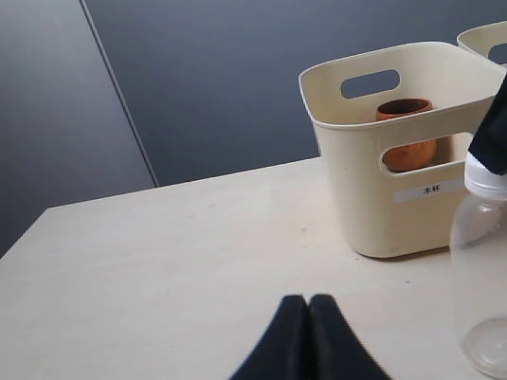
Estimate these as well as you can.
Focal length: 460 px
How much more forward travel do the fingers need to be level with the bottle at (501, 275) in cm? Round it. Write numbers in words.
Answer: Sixteen centimetres.
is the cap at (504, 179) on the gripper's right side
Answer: Yes.
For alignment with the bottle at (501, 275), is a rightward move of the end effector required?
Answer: Yes.
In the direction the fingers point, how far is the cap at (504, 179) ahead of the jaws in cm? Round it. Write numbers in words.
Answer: Sixteen centimetres.
